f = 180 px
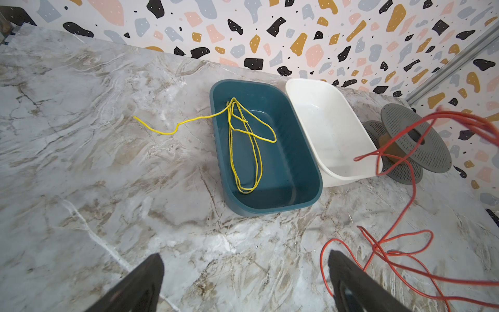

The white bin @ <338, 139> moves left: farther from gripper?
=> no
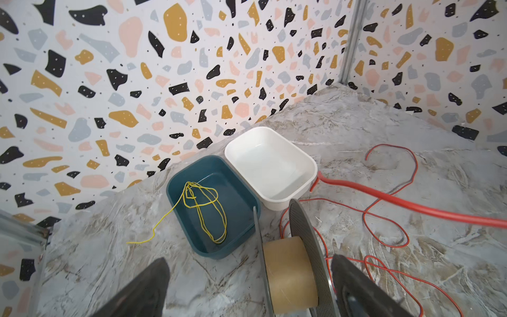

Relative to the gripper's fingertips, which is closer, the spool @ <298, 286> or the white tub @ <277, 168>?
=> the spool
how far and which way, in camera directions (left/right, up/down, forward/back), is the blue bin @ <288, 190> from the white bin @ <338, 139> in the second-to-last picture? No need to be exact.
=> 15 cm to the left / 10 cm down / 10 cm back
